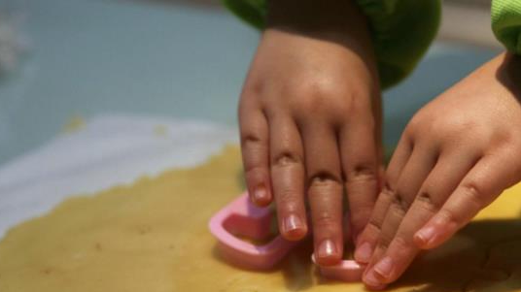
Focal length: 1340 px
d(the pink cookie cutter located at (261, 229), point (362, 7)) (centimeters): 12.8
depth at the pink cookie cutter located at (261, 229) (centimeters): 62.0
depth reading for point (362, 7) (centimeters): 66.4
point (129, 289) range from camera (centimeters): 58.9
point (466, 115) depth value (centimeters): 55.2
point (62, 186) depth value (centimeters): 70.7
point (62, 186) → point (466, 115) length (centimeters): 24.8
